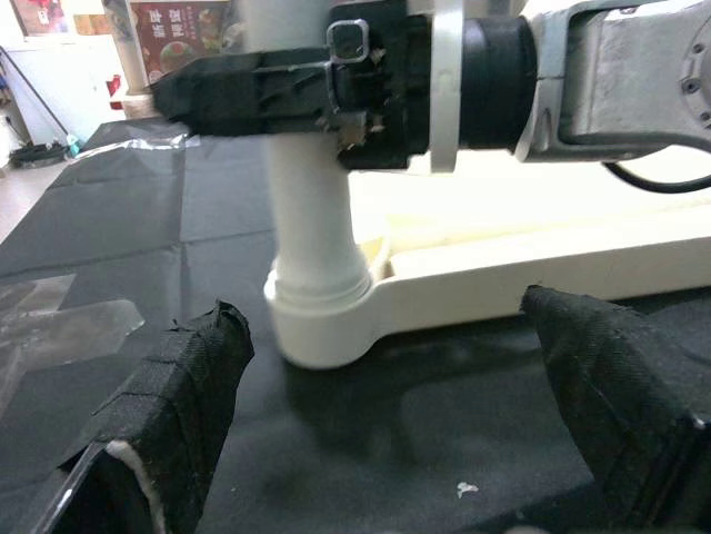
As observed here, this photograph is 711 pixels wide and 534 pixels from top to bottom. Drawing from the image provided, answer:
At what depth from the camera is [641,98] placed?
0.14m

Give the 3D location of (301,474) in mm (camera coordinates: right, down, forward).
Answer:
(-23, 83, 179)

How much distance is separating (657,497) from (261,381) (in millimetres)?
187

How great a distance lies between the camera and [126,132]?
73.2 cm

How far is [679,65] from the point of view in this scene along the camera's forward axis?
0.13m

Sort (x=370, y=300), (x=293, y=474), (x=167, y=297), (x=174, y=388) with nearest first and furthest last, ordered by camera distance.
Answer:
1. (x=174, y=388)
2. (x=293, y=474)
3. (x=370, y=300)
4. (x=167, y=297)

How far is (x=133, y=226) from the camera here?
1.338 ft

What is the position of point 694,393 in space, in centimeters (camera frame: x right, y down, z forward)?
(4.6, 1.7, 6.1)

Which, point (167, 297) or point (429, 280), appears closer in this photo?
point (429, 280)

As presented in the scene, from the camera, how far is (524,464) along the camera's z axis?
176mm

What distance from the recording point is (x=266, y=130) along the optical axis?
0.525 ft

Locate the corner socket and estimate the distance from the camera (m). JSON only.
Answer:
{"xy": [322, 317], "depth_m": 0.219}

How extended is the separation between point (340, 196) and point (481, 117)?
7.2 cm

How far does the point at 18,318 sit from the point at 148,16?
1.00m

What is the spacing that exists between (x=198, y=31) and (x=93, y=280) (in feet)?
3.16

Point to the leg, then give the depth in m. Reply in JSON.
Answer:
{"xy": [306, 195], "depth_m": 0.194}

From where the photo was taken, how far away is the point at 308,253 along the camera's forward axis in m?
0.21

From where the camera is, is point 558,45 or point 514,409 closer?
point 558,45

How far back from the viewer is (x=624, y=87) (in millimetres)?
135
